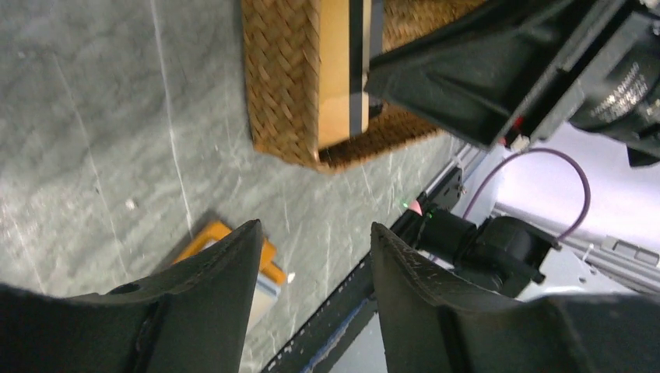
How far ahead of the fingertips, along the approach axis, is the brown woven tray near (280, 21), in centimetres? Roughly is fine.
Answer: The brown woven tray near (280, 21): 9 cm.
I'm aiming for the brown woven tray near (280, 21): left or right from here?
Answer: For the brown woven tray near (280, 21), it's left.
